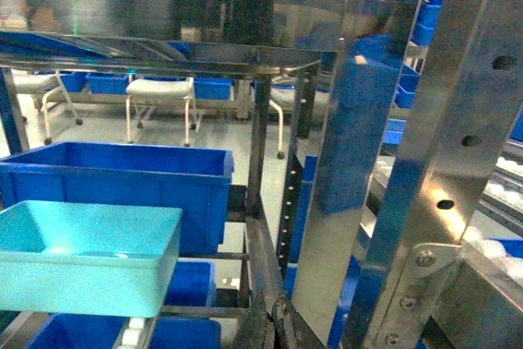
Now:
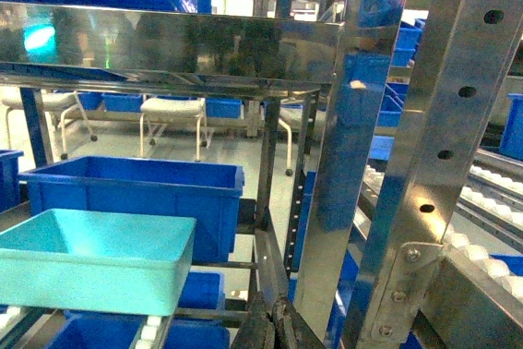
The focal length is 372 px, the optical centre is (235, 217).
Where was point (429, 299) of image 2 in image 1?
[442, 306]
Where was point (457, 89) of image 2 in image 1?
[492, 58]
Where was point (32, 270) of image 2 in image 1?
[0, 272]
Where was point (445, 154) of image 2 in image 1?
[470, 141]
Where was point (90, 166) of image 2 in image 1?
[70, 153]
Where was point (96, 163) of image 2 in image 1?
[77, 150]
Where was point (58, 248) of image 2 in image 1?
[32, 245]
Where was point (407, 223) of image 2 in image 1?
[421, 221]
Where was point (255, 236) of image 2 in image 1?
[247, 225]
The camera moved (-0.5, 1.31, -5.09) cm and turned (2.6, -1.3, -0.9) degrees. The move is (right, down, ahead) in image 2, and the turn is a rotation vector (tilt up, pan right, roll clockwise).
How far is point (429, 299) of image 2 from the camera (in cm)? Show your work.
Match in image 1: (442, 306)
Lens distortion: small
Corrected for the turn = (442, 306) rotated by (-2.6, 1.3, 0.9) degrees = (454, 329)
Shift in y = 329 − 299 = 30 px
Pixels from centre = 329 − 217 = 112 px
Depth = (focal length × move down − pixels from centre × move ahead) / shift = (372 × 1.31 − 112 × (-5.09)) / 30 = (487.32 − (-570.08)) / 30 = 1057.4 / 30 = 35.2 cm
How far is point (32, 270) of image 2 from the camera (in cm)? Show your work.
Match in image 1: (0, 272)
Lens distortion: small
Corrected for the turn = (0, 272) rotated by (-2.6, 1.3, 0.9) degrees = (9, 285)
Shift in x = 9 − 32 = -23 px
Pixels from centre = 9 − 235 = -226 px
Depth = (focal length × move right − pixels from centre × move ahead) / shift = (372 × (-0.5) − (-226) × (-5.09)) / (-23) = (-186 − 1150.34) / (-23) = -1336.34 / (-23) = 58.1 cm
